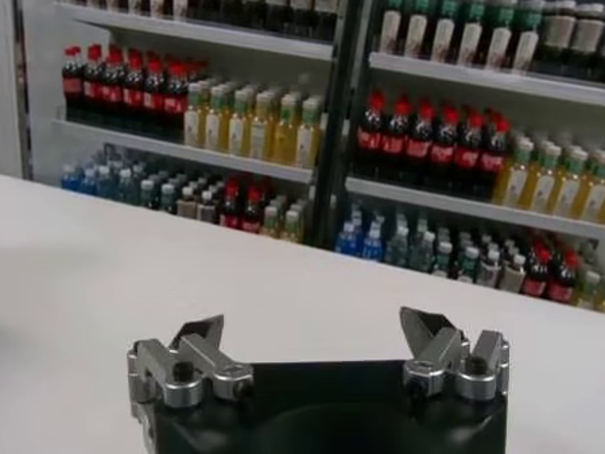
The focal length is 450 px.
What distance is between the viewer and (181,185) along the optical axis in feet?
5.150

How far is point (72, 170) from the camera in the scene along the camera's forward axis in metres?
1.553

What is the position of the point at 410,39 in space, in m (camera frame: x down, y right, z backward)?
(-0.521, 0.300, -1.237)

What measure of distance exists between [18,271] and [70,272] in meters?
0.054

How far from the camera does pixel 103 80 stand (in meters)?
1.422

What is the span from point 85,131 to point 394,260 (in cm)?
108.4

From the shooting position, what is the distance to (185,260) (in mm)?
573

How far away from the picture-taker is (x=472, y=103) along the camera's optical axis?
147.0 cm

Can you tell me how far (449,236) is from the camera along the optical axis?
1464 millimetres

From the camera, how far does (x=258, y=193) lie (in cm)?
146.3

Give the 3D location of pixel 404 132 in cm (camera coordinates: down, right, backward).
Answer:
(-27.6, 30.0, -130.8)

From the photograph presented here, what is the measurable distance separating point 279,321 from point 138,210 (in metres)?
0.325

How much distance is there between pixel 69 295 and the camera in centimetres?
46.8

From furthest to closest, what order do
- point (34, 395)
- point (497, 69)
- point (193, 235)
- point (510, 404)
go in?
point (497, 69) → point (193, 235) → point (510, 404) → point (34, 395)

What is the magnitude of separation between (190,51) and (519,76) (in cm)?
110.4

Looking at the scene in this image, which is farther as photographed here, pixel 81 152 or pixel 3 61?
pixel 3 61

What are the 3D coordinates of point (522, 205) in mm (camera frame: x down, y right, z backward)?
(-63, 642, -1297)

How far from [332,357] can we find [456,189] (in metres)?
1.016

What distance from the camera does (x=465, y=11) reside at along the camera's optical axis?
1.208 metres

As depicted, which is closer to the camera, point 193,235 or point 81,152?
point 193,235

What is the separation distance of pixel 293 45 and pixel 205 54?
484 millimetres

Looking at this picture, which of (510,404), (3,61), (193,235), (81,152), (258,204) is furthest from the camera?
(3,61)

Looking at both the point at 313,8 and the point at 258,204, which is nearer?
the point at 313,8
